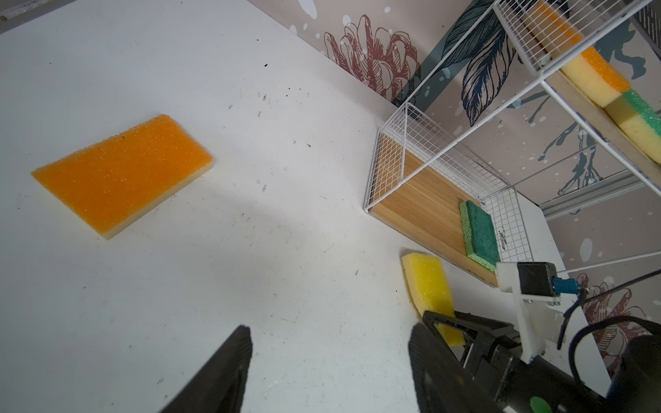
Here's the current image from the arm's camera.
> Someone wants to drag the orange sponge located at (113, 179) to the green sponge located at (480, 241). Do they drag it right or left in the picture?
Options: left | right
right
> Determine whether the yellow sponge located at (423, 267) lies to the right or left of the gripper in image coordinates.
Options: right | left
right
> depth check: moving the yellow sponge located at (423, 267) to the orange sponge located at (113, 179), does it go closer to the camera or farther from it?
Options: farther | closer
closer
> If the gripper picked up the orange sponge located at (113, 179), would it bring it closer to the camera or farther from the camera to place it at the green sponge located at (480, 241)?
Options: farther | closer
farther
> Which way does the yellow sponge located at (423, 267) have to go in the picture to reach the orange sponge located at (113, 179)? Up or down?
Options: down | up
up
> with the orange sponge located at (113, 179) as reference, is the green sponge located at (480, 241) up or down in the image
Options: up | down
down
